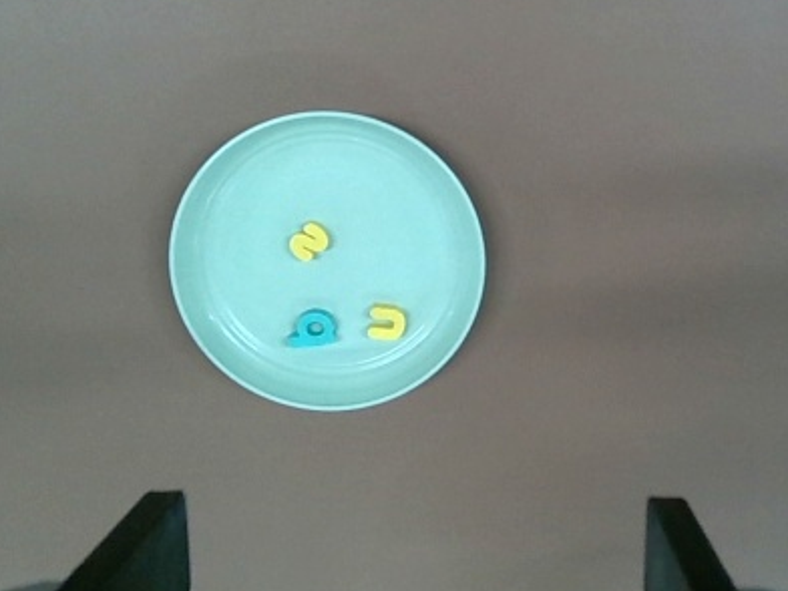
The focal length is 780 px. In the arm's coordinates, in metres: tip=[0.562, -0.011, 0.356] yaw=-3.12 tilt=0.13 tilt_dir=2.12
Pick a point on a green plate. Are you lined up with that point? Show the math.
Green plate: at (232, 290)
Spot straight below the gripper: (418, 201)
Gap right in the picture: about -0.125 m
Gap up in the picture: about -0.056 m
Picture right, in the arm's axes = (cos(yaw), sin(yaw)) = (cos(-3.12), sin(-3.12)) = (-1.000, -0.022)
Picture up, in the arm's axes = (-sin(yaw), cos(yaw)) = (0.022, -1.000)
Move = gap right * picture right + gap up * picture up = -0.125 * (-1.000, -0.022) + (-0.056) * (0.022, -1.000) = (0.124, 0.059) m
Goal = tip + move = (0.562, -0.011) + (0.124, 0.059) = (0.686, 0.048) m
Distance to move = sqrt(0.124^2 + 0.059^2) = 0.137 m
Lined up (within 0.02 m)? 0.137 >= 0.02, so no
